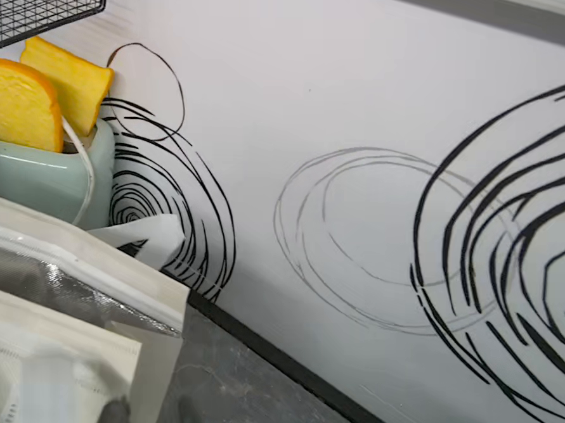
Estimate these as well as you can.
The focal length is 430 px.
[request] Looking at this photo, what's the depth of point (391, 318), in millimeters?
[reply] The depth is 499 millimeters.
[request] how far away is point (391, 318) from point (189, 421)
In millimeters, please.
[reply] 436 millimeters
[request] Camera-to-point (349, 31) range, in millimeters?
[reply] That's 373 millimeters.
[request] Can you tell how far point (123, 406) is from the camera, in millimeters?
[reply] The depth is 86 millimeters.
[request] Give me the depth of point (110, 316). In millimeters, please.
[reply] Roughly 224 millimeters from the viewpoint.
